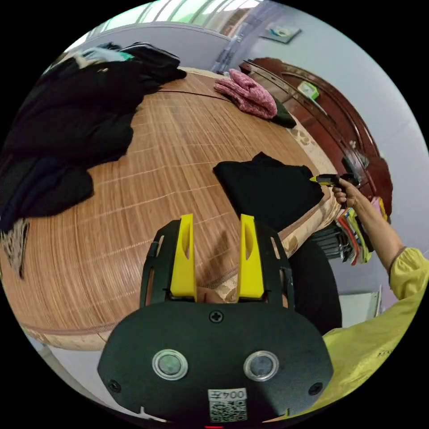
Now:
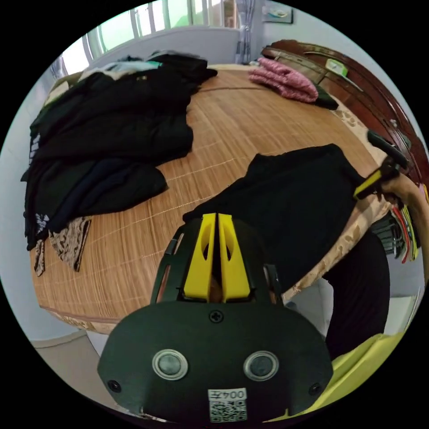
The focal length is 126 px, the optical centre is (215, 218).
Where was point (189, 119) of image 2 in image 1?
[135, 119]
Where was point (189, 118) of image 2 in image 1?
[135, 118]
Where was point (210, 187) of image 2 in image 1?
[134, 195]
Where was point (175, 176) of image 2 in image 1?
[103, 182]
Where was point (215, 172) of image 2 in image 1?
[142, 180]
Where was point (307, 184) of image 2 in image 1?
[239, 197]
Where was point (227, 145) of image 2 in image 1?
[162, 151]
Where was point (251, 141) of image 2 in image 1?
[189, 149]
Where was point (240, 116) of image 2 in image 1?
[186, 123]
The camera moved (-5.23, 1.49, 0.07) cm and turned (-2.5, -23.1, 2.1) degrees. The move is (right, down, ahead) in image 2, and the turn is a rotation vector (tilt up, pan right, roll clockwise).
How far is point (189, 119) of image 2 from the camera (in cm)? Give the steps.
Match in image 1: (135, 119)
Lens distortion: too large to triangulate
Depth by eye: about 34.4 cm
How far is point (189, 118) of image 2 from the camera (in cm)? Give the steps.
Match in image 1: (135, 118)
Lens distortion: too large to triangulate
Depth by eye: about 34.6 cm
